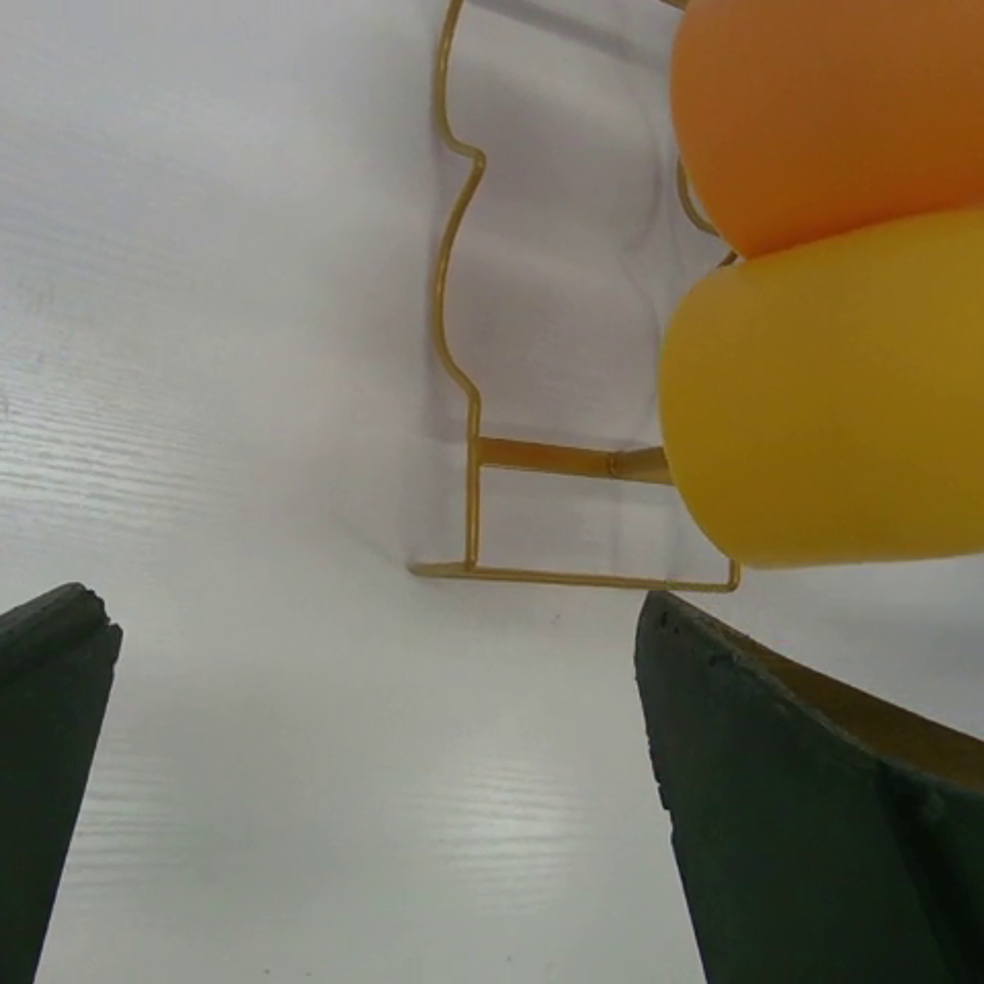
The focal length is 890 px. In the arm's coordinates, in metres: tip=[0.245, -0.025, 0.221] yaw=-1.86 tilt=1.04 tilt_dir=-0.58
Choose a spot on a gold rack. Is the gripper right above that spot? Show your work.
Gold rack: at (490, 452)
Where the gripper would land: (145, 586)
Offset right in the picture ≈ 0.128 m
Offset up in the picture ≈ 0.055 m
Picture right, in the arm's axes = (cos(yaw), sin(yaw)) = (cos(-1.86), sin(-1.86)) = (-0.285, -0.958)
Picture up, in the arm's axes = (-sin(yaw), cos(yaw)) = (0.958, -0.285)
Move = offset right × picture right + offset up × picture up = 0.128 × (-0.285, -0.958) + 0.055 × (0.958, -0.285) = (0.016, -0.138) m
Goal = tip + move = (0.245, -0.025) + (0.016, -0.138) = (0.261, -0.163) m
Length of the move = √(0.016² + (-0.138)²) = 0.139 m
Lined up (within 0.02 m)? 0.139 ≥ 0.02, so no
